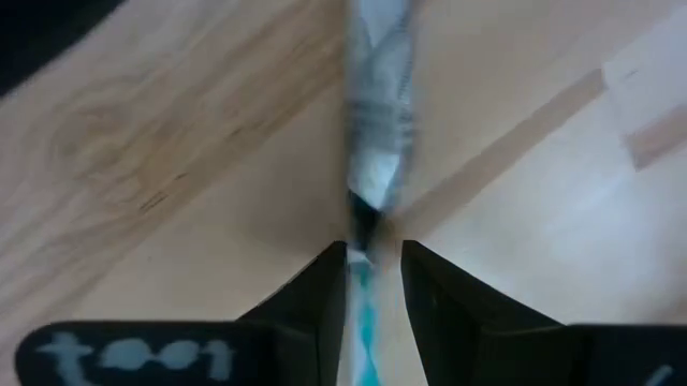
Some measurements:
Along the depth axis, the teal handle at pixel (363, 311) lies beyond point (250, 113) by 3.0 cm.
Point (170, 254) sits 10.8 cm from the camera.
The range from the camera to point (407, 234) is 11.4 cm.
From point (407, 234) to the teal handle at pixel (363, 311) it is 3.3 cm.
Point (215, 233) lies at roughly 10.7 cm from the camera.
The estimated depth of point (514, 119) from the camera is 10.5 cm.
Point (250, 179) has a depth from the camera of 10.2 cm.
